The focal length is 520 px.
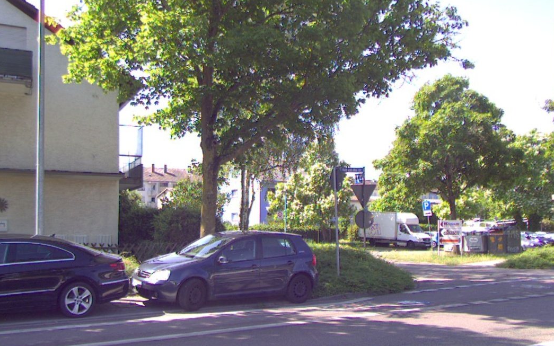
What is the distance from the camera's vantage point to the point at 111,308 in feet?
31.0

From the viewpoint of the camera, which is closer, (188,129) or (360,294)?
(360,294)

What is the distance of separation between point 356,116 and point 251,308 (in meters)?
8.73

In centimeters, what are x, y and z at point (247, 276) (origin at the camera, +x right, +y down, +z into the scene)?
(-61, 207, 1071)

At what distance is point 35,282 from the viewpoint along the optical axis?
27.3 ft

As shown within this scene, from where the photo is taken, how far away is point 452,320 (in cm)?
816

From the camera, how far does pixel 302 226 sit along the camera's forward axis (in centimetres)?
5309

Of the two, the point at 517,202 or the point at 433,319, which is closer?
the point at 433,319

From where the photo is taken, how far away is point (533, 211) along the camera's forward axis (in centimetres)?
6780

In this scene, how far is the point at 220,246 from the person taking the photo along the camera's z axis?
1042cm

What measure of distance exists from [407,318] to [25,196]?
1393cm

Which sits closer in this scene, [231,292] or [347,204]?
[231,292]

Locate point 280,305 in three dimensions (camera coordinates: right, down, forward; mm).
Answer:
(59, 2491, 10112)

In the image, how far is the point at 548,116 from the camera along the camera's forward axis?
27213 mm

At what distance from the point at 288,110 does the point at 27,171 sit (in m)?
9.28

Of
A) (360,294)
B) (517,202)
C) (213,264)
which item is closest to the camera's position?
(213,264)

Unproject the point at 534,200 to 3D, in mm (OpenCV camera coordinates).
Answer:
(29368, 3174, 63453)

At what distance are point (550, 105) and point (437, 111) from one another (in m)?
5.18

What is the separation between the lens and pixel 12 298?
7.98 meters

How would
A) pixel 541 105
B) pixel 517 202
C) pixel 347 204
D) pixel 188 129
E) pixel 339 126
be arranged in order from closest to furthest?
1. pixel 188 129
2. pixel 339 126
3. pixel 541 105
4. pixel 347 204
5. pixel 517 202

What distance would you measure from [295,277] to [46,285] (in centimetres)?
525

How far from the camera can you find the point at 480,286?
13646 mm

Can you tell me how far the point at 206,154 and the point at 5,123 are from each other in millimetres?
8145
